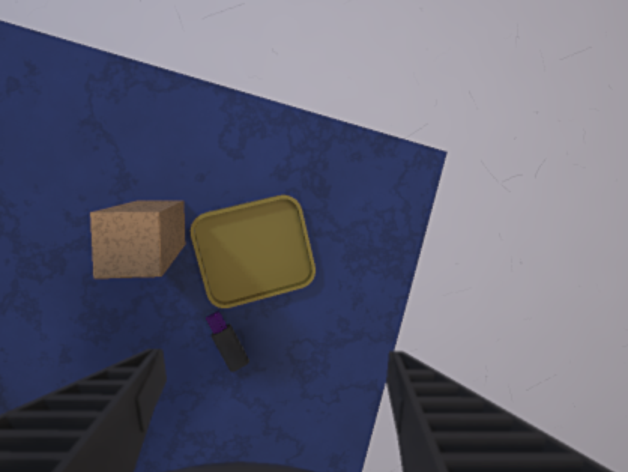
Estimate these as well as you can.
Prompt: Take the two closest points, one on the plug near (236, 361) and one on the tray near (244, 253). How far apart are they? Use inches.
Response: 0.2 inches

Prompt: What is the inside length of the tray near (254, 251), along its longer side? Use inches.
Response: 3.4 inches

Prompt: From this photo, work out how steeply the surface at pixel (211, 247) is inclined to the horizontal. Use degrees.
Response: 0°

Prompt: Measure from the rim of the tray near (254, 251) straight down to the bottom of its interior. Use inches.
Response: 0.4 inches

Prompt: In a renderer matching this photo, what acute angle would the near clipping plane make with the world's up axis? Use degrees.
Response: 78°

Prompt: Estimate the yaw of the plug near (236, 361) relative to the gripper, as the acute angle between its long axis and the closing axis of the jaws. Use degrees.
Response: 64°

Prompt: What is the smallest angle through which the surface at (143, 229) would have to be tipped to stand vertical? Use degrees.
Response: 90°

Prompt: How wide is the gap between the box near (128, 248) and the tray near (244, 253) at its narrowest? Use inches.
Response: 0.2 inches

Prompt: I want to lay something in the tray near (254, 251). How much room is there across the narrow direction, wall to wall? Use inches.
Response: 2.9 inches

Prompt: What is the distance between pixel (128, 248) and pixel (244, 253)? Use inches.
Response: 5.5 inches

